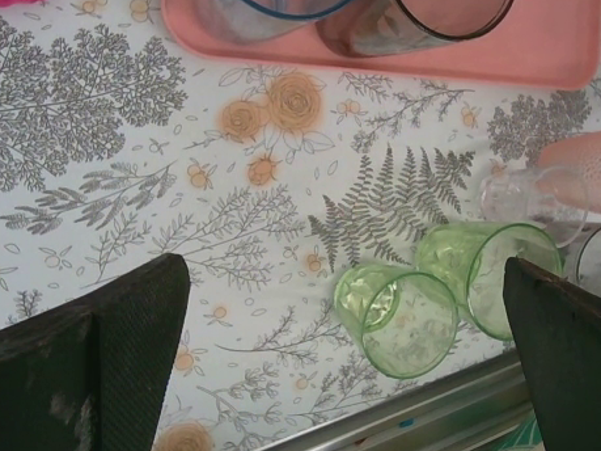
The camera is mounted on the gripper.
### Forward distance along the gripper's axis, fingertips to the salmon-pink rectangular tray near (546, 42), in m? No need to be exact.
0.32

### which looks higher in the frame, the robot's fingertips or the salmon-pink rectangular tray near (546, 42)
the salmon-pink rectangular tray near (546, 42)

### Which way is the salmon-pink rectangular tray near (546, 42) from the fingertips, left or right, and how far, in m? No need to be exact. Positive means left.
-0.18

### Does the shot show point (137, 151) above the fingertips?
yes

